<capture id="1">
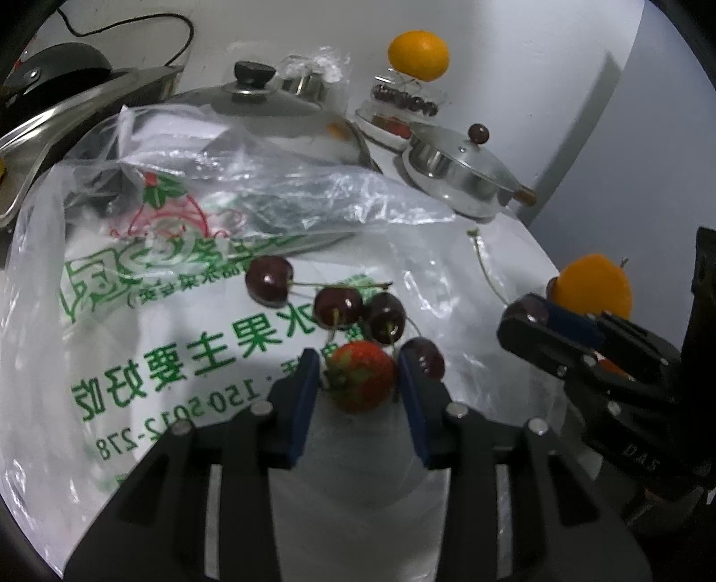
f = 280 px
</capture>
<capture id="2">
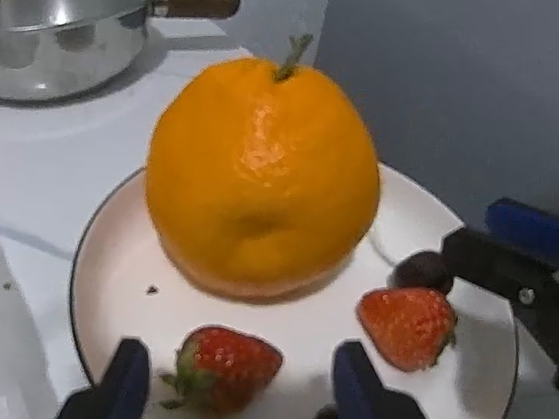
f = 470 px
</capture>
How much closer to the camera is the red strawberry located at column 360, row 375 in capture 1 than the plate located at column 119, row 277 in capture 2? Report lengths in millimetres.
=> 79 millimeters
